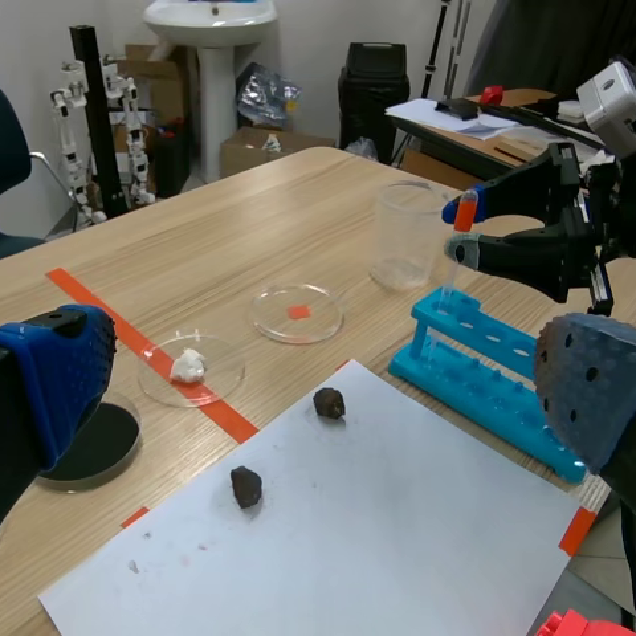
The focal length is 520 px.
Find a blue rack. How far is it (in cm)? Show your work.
Location: (494, 400)
Edges: (479, 423), (532, 337)
Apparent size = sqrt((532 - 479)^2 + (423 - 337)^2) = 101 px
Physical size ≈ 7.6 cm
Distance from the camera = focal length * physical size / apparent size = 520 * 7.6 / 101 = 39.1 cm
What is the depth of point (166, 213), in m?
0.678
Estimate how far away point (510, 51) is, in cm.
135.7
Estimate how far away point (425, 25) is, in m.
2.180
